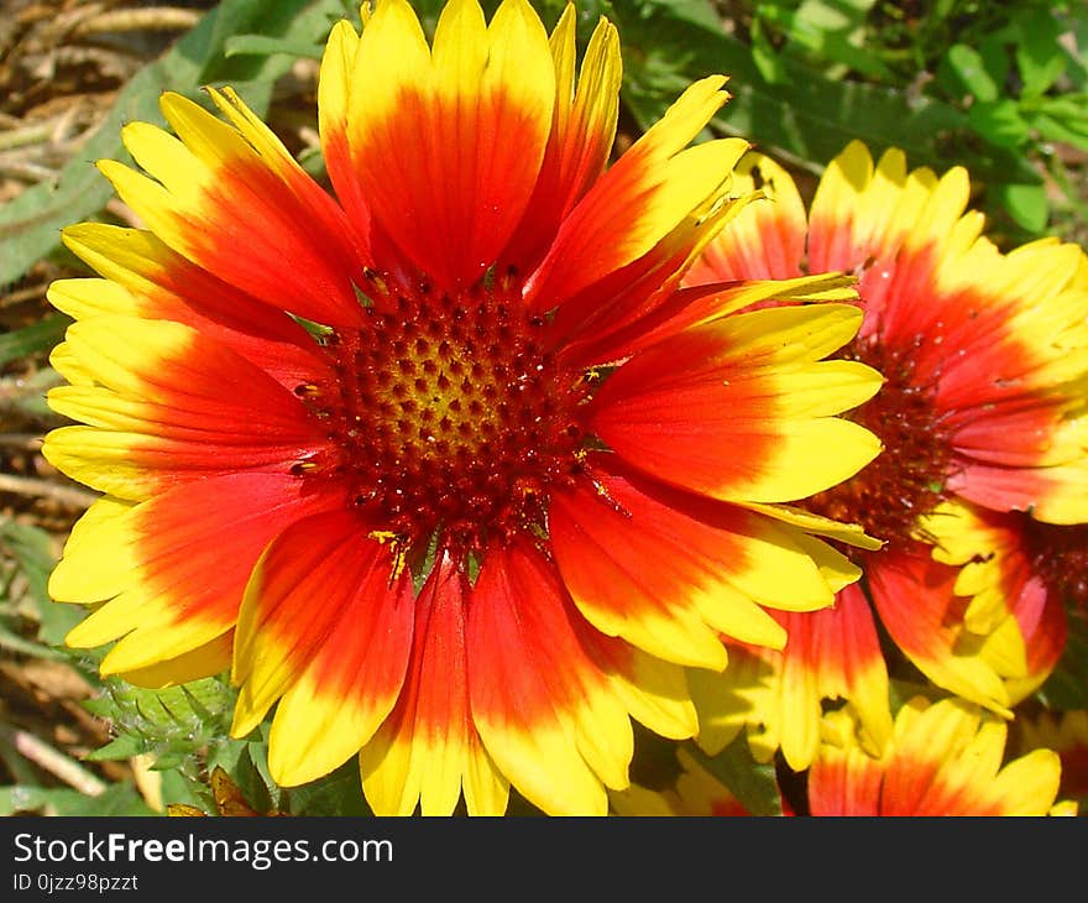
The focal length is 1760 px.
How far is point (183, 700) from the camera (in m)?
0.173
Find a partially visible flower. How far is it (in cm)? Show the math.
Pixel: (931, 766)
Opposite edges: (812, 763), (1060, 771)
Span in the image = √((1060 - 812)² + (771 - 763)²) = 248 px
Actual span ≈ 2.7 cm
Distance from the camera = focal length × actual span / span in the image = 1760 × 2.7 / 248 = 19.2 cm
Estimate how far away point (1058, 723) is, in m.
0.220
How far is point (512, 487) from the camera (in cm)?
16.0
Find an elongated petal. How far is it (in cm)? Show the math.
Pixel: (743, 406)
Opposite edges: (592, 421), (874, 391)
Span in the image = √((874 - 592)² + (421 - 391)²) = 284 px
Actual span ≈ 2.4 cm
Distance from the camera = focal length × actual span / span in the image = 1760 × 2.4 / 284 = 14.9 cm
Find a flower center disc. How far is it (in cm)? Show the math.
Pixel: (448, 417)
Opposite edges: (341, 330), (544, 509)
Span in the image = √((544 - 341)² + (509 - 330)²) = 271 px
Actual span ≈ 2.5 cm
Distance from the camera = focal length × actual span / span in the image = 1760 × 2.5 / 271 = 16.2 cm
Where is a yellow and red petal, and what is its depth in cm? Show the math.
Pixel: (686, 569)
Opposite edges: (550, 532), (827, 604)
Span in the image = √((827 - 550)² + (604 - 532)²) = 286 px
Actual span ≈ 2.5 cm
Distance from the camera = focal length × actual span / span in the image = 1760 × 2.5 / 286 = 15.4 cm
